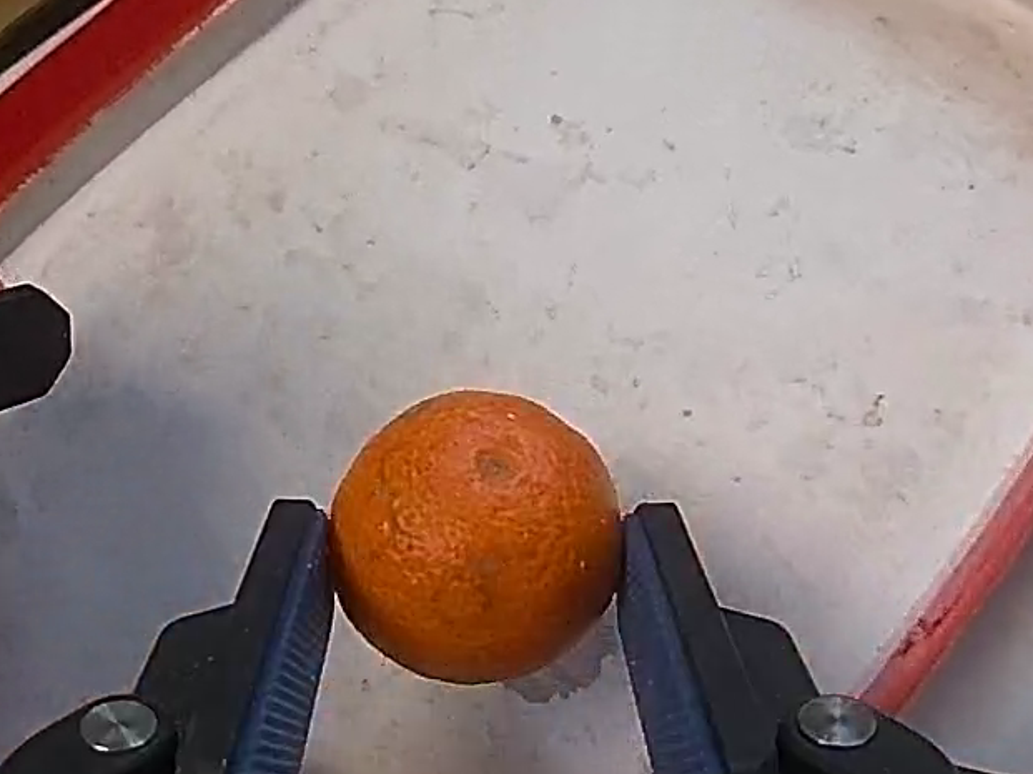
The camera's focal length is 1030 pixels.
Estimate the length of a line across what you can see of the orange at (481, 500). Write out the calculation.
Actual span ≈ 3.6 cm
Opposite edges: (451, 685), (499, 391)
Span in the image = sqrt((499 - 451)^2 + (685 - 391)^2) = 298 px
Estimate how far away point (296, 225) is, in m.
0.207
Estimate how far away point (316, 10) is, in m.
0.245
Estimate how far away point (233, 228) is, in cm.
21.1
